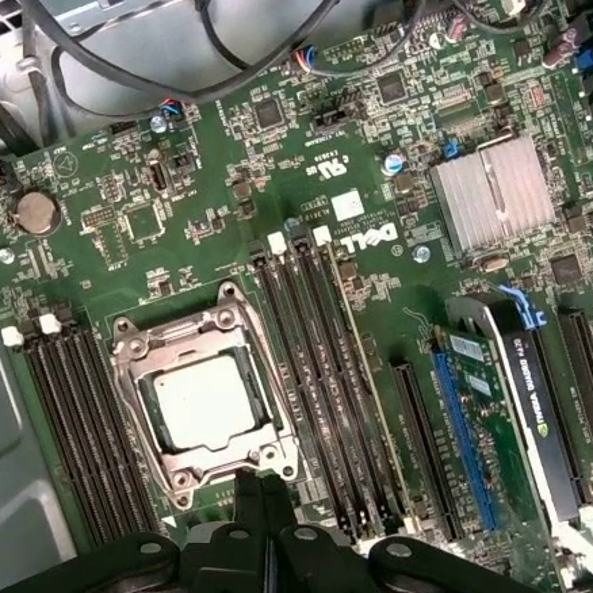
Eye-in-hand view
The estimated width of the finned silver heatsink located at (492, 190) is 0.046m.
